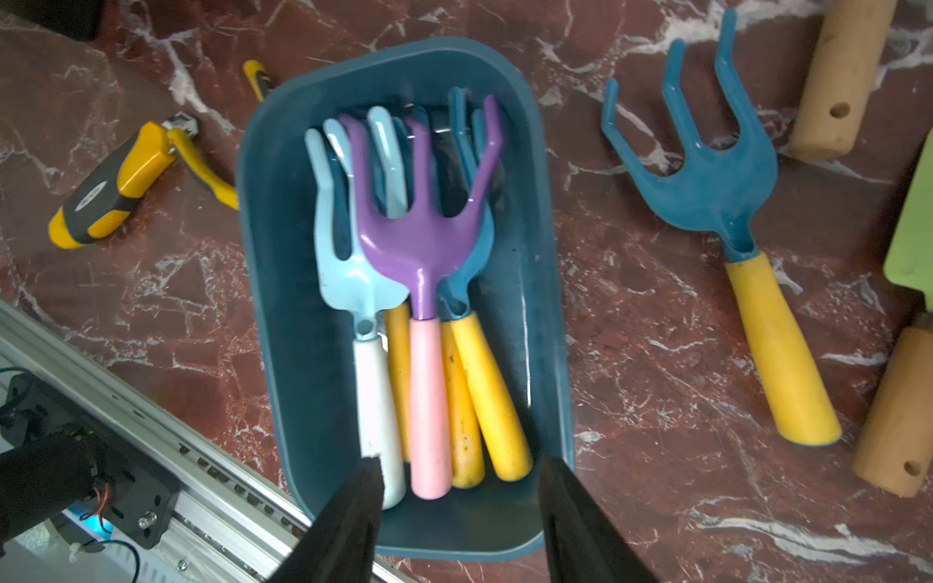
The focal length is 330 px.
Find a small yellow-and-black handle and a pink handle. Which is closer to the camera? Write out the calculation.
Small yellow-and-black handle: pixel (102, 203), depth ≈ 26.0 cm
Pink handle: pixel (429, 426), depth ≈ 19.4 cm
Depths: 19.4 < 26.0
Closer: pink handle
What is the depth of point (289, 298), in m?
0.197
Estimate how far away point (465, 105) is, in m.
0.186
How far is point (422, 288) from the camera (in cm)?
18.1
